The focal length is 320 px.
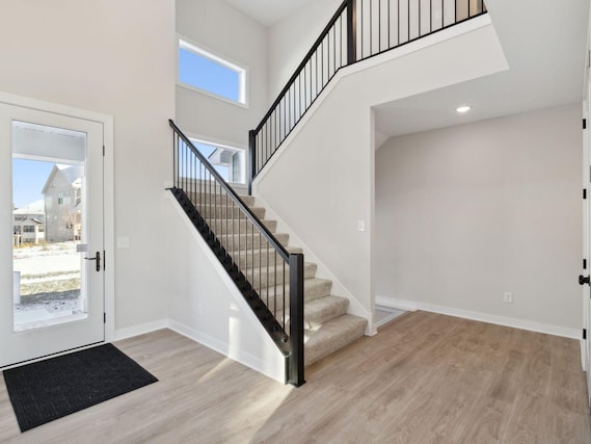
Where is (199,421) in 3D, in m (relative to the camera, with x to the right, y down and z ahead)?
(-0.65, 1.35, 2.19)

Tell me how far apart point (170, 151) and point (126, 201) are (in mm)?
857

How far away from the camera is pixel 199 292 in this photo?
3.51m

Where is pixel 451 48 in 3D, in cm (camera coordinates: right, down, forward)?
(150, -167, 314)

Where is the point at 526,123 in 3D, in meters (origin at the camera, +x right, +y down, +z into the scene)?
(2.79, -1.20, 3.97)

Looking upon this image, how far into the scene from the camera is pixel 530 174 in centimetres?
396

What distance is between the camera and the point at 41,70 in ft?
10.1

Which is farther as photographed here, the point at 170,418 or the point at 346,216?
the point at 346,216

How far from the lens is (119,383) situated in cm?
266

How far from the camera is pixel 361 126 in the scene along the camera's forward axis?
384cm

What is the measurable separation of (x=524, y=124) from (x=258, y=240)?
3.58 meters

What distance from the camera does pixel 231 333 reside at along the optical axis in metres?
3.13

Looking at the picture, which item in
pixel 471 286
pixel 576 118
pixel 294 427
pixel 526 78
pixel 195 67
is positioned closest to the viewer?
pixel 294 427

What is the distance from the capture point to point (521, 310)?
4037 millimetres

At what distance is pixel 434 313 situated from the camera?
183 inches

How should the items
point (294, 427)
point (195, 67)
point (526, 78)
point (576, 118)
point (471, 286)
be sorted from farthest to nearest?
1. point (195, 67)
2. point (471, 286)
3. point (576, 118)
4. point (526, 78)
5. point (294, 427)

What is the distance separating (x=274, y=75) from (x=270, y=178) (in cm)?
327

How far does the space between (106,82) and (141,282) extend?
2279mm

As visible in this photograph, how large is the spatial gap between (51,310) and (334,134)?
12.0ft

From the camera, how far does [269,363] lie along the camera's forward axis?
2804 mm

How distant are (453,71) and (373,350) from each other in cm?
287

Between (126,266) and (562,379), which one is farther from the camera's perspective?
(126,266)

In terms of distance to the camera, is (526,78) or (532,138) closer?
(526,78)
